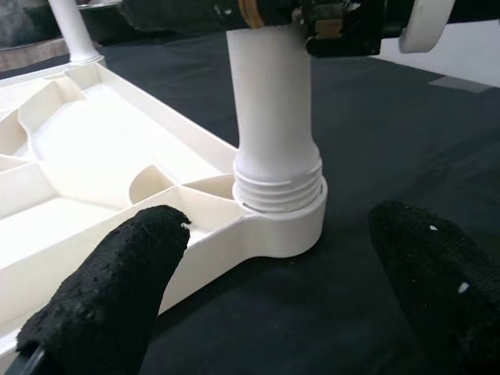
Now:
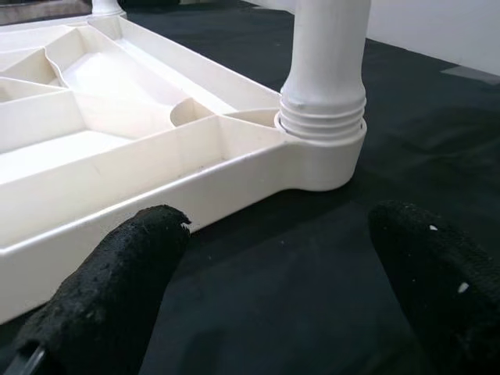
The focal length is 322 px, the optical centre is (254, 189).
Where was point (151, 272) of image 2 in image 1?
on the gripper
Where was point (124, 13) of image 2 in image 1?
[102, 58]
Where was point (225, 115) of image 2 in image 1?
[184, 185]
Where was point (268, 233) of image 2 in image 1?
[231, 316]
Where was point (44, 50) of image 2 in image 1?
[18, 111]
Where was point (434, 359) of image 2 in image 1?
on the gripper
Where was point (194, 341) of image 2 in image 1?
out of view
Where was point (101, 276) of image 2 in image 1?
on the gripper
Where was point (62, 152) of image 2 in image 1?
[31, 227]
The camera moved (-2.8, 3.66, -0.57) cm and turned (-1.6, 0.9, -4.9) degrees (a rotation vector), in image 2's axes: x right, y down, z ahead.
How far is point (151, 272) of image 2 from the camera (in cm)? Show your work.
Same point in image 1: it moves with the camera, so can't triangulate
Estimated depth ≈ 7.6 cm
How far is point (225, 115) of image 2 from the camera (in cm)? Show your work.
Same point in image 1: (184, 185)
Lens distortion: small
Corrected for the turn = (184, 185) rotated by (1.6, -0.9, 4.9) degrees = (180, 170)
Parallax in y = 170 - 115 = 55 px
Pixels from centre = 170 - 189 = -19 px
Depth = (focal length × move down - pixels from centre × move ahead) / parallax = (322 × 3.66 - (-19) × (-0.57)) / 55 = (1178.52 - 10.83) / 55 = 1167.69 / 55 = 21.2 cm
